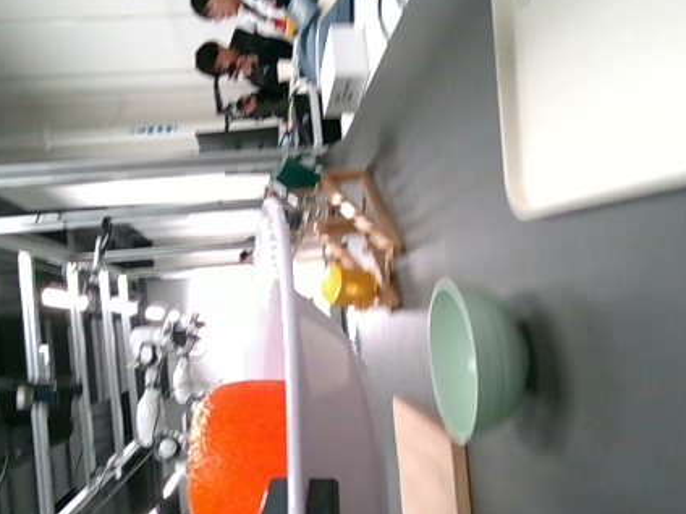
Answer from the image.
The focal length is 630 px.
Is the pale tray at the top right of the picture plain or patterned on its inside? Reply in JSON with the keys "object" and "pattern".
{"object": "pale tray", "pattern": "plain"}
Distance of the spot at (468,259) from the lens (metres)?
0.631
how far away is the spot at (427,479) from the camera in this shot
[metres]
0.814
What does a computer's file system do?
A file system organises how data is stored, named and found on a storage device.
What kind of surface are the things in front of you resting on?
They are resting on a smooth, dark grey tabletop.
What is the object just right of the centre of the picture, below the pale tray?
It is a light green bowl, which looks tipped on its side because the picture is rotated.
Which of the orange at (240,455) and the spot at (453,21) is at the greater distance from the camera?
spot at (453,21)
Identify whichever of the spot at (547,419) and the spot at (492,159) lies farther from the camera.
spot at (492,159)
